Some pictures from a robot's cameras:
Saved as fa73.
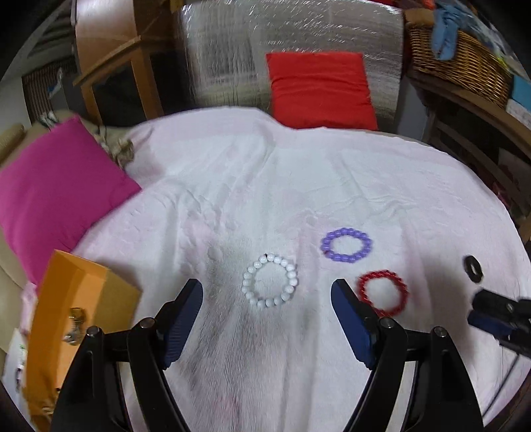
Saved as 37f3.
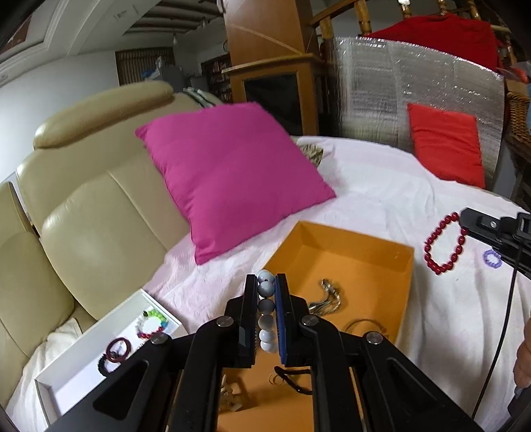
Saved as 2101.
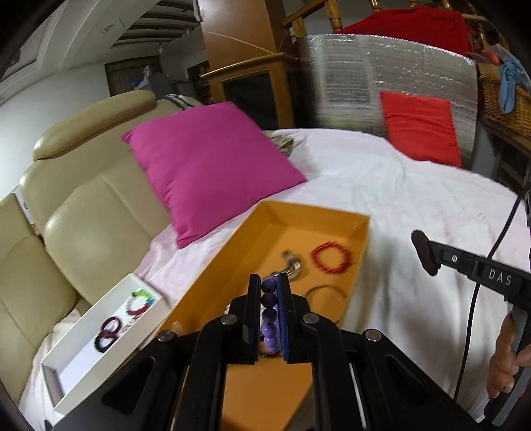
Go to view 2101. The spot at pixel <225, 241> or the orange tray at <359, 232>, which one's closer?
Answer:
The orange tray at <359, 232>
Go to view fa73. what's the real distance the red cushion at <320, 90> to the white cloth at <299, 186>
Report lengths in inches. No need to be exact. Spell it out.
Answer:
Twenty inches
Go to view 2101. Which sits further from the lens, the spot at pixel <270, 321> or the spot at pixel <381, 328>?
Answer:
The spot at pixel <381, 328>
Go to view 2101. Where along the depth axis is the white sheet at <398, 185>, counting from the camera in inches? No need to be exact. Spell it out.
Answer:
Eighteen inches
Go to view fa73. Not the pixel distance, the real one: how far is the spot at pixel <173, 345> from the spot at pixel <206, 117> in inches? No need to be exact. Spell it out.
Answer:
Twenty-three inches
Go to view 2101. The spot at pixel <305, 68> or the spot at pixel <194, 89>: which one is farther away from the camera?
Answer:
The spot at pixel <194, 89>
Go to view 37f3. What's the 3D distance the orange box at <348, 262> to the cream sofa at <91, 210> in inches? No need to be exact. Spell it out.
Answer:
Twenty inches
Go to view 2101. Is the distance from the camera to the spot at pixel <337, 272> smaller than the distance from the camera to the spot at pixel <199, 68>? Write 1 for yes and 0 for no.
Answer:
1
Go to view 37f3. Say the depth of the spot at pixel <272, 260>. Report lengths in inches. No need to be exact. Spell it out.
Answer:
Twelve inches
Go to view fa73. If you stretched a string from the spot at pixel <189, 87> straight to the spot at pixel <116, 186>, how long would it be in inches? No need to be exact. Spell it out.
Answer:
Twenty-seven inches
